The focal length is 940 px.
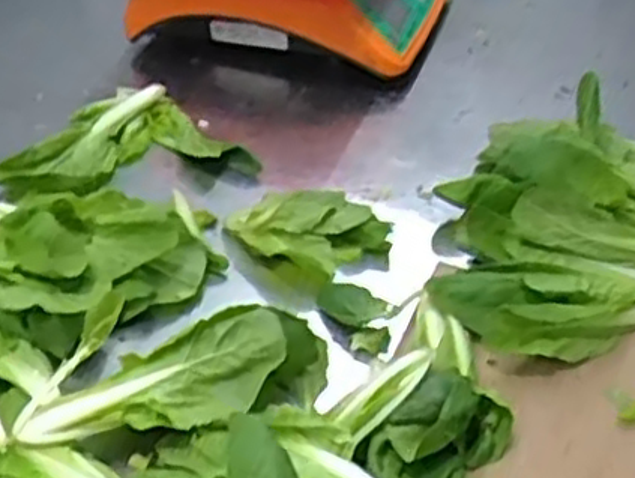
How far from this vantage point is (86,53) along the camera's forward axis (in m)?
0.946

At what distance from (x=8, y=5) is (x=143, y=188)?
0.379 meters

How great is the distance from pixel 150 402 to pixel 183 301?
127 mm

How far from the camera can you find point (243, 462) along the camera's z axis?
262 mm

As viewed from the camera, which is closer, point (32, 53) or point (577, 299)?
point (577, 299)

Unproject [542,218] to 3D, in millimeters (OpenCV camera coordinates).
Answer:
(156, -14, 677)

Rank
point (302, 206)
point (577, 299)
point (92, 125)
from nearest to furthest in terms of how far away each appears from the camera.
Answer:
point (577, 299), point (302, 206), point (92, 125)

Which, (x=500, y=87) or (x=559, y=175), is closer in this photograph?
(x=559, y=175)

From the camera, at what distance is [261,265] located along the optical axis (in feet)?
2.318

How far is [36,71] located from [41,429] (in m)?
0.470

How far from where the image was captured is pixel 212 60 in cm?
92.1

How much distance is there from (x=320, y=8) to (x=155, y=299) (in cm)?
31.7

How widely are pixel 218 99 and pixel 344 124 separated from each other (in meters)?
0.152

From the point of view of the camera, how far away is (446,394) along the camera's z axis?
567 millimetres

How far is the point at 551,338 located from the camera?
2.041 feet

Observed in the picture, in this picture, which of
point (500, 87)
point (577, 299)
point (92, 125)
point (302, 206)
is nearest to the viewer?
point (577, 299)

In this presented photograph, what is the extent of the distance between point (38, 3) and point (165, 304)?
528 millimetres

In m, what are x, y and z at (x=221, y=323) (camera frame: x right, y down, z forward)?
(-0.059, 0.052, 0.577)

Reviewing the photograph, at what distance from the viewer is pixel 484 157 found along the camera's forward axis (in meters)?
0.783

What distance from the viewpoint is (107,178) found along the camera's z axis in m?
0.783

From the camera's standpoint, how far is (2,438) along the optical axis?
0.548 m

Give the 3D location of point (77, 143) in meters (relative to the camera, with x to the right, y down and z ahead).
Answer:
(-0.206, -0.082, 0.793)

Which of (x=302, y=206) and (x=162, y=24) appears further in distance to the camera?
(x=162, y=24)
